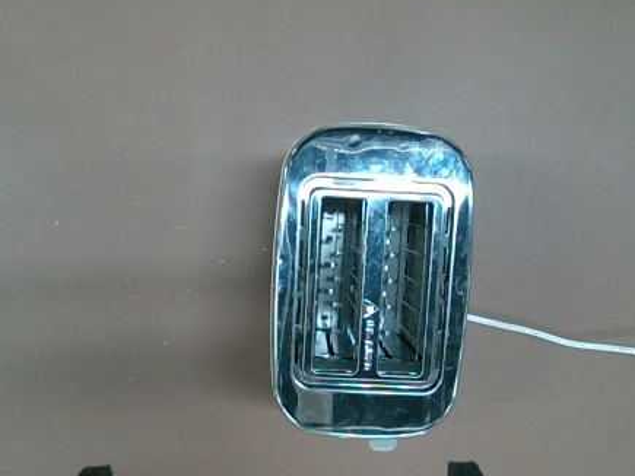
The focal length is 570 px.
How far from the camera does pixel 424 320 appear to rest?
0.467m

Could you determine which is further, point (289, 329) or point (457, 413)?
point (457, 413)

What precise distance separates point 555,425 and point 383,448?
24.3 cm

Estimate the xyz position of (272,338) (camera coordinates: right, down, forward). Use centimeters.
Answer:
(-3.6, 8.0, 45.0)

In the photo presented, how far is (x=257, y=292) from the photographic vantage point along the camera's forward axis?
0.621m

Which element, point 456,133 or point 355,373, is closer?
point 355,373

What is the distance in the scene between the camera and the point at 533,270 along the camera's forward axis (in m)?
0.627

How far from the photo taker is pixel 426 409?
45.6cm

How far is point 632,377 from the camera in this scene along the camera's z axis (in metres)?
0.637

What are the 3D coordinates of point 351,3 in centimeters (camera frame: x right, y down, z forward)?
(3.5, -24.7, 60.8)

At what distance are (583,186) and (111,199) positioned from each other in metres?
0.515

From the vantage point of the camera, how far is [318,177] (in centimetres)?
43.2

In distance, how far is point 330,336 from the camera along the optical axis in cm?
53.5

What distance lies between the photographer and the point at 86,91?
1.984 feet

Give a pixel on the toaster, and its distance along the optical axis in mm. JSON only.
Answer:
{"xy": [374, 298], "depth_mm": 449}

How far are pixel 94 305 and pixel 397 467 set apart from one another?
38.8 cm

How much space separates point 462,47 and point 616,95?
179 millimetres
